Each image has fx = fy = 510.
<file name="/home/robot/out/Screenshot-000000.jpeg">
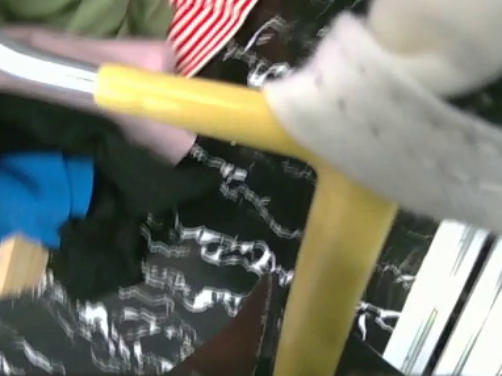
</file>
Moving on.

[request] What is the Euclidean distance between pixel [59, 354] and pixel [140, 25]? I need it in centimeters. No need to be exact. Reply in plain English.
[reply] Roughly 37 cm in a straight line.
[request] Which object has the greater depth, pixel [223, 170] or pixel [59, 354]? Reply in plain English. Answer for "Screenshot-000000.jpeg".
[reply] pixel [59, 354]
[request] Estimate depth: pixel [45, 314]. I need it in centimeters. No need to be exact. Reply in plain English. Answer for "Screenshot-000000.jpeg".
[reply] Roughly 60 cm from the viewpoint.
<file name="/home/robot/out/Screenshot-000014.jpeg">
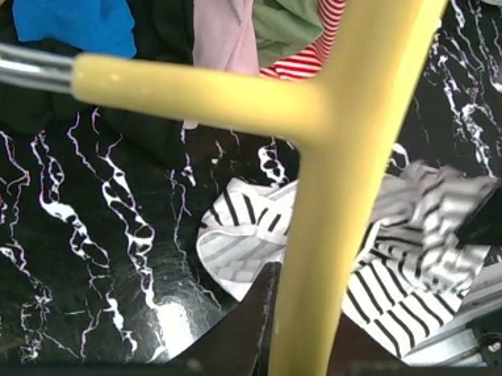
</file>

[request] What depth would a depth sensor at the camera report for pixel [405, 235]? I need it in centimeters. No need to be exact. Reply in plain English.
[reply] Maybe 50 cm.
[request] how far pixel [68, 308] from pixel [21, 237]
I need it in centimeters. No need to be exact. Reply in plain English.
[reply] Around 8 cm.
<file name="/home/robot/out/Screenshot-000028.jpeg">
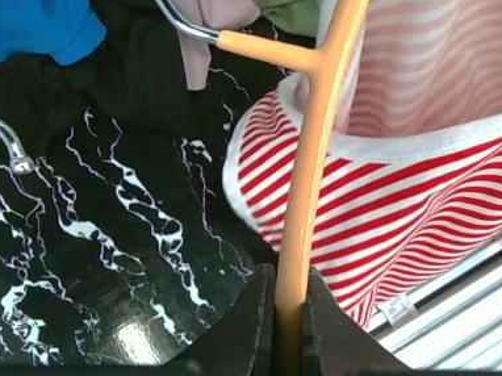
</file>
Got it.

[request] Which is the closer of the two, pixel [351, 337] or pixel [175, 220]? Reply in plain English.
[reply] It looks like pixel [351, 337] is nearer.
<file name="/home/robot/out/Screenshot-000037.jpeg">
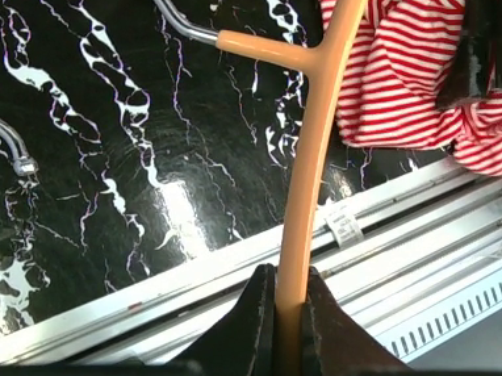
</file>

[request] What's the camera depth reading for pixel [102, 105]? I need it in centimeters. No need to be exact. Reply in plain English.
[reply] I'd say 42 cm.
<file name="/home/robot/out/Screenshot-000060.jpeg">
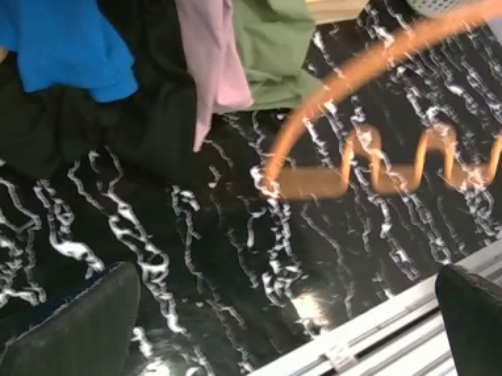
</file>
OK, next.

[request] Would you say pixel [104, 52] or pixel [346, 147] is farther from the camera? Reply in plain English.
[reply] The more distant is pixel [346, 147].
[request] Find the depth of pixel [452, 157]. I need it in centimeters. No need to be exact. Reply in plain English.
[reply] Close to 71 cm.
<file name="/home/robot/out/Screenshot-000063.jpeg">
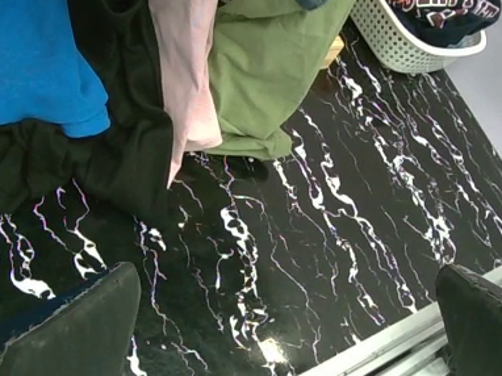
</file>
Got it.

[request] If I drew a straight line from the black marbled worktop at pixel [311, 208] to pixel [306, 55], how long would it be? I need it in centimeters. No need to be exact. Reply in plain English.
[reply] 21 cm or so.
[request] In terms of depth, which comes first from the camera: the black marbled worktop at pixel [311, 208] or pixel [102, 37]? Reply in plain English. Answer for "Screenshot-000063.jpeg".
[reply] Pixel [102, 37], I think.
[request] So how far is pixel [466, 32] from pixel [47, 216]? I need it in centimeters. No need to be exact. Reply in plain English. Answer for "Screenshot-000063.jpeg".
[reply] About 70 cm apart.
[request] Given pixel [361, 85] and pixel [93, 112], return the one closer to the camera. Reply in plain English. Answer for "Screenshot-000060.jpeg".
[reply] Pixel [93, 112], I think.
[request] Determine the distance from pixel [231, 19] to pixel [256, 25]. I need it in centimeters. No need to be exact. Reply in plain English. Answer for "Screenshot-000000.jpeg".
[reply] Roughly 2 cm in a straight line.
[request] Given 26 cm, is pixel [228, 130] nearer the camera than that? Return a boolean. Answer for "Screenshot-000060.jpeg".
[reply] false
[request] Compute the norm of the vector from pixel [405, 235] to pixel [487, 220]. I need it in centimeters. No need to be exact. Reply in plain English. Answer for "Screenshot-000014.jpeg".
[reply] Close to 10 cm.
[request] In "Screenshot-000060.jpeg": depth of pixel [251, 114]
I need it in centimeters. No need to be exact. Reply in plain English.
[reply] 62 cm.
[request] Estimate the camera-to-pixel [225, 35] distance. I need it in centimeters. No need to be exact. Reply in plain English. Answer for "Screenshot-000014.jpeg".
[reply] Maybe 48 cm.
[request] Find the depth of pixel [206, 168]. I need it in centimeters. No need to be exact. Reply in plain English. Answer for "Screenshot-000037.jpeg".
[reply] Roughly 44 cm.
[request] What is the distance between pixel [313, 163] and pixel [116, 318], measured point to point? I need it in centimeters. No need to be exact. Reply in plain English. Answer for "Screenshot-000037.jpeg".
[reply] About 34 cm apart.
